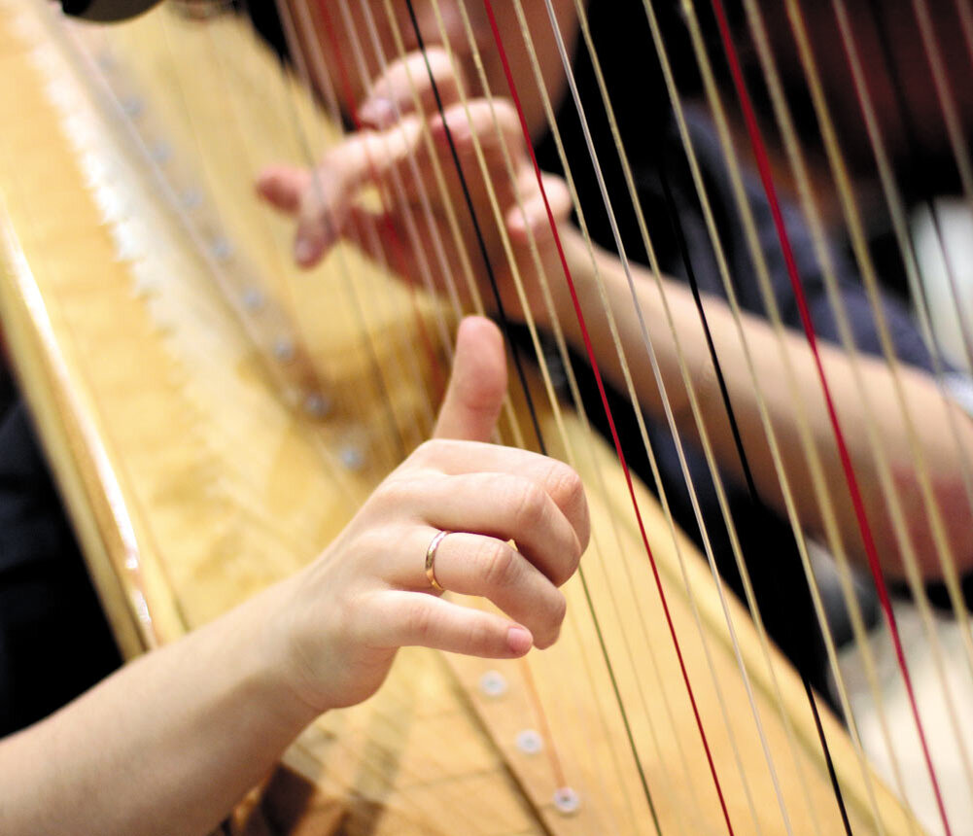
Q: Give the depth of the gold ring relative to the camera. Answer in metres.
A: 0.477 metres.
Q: Tell me how long the gold ring is, end to end. Answer in metres.
A: 0.019 metres.
